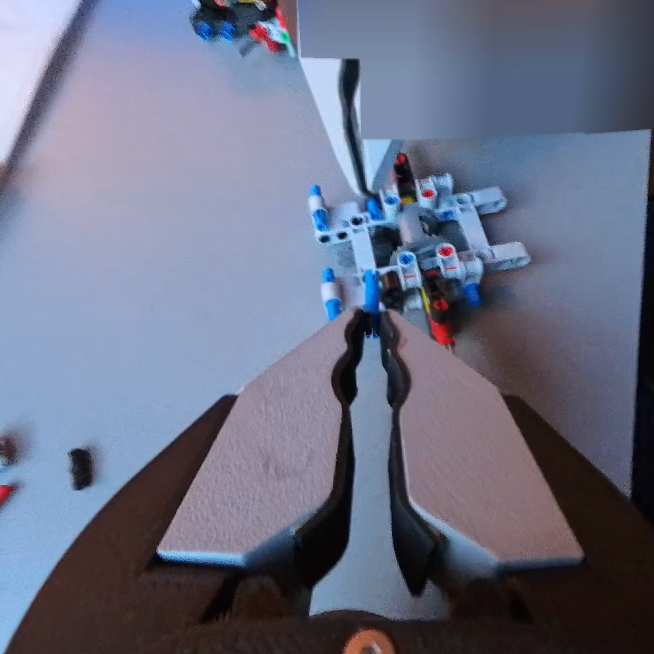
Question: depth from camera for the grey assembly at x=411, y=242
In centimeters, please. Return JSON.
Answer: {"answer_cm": 17.7}

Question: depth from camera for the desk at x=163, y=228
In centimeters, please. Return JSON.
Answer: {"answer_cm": 23.7}

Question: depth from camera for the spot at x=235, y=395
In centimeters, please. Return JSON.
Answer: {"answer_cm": 9.7}

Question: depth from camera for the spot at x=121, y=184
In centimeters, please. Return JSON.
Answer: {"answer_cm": 25.6}

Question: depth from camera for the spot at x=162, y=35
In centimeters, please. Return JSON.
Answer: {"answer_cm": 31.5}

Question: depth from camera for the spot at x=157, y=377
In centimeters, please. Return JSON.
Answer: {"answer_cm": 19.8}

